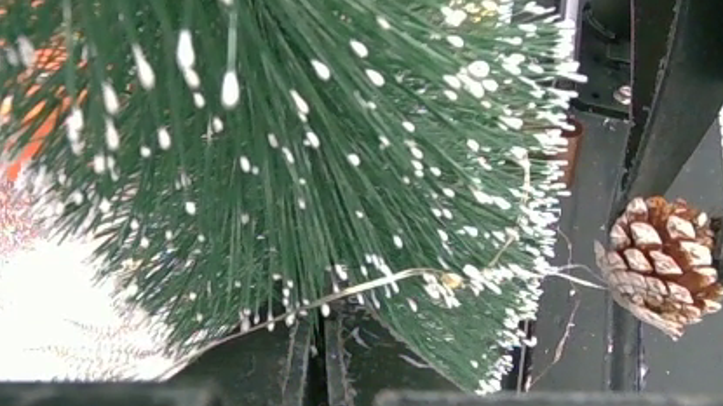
Say someone nudges the frosted pine cone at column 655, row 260 straight away from the middle of the picture. Would it slide right or left?
[1] right
[2] left

1

Suppose two grippers wait at opposite side edges of the image. Which one, left or right, has the longer reach to the frosted pine cone?
[1] right
[2] left

2

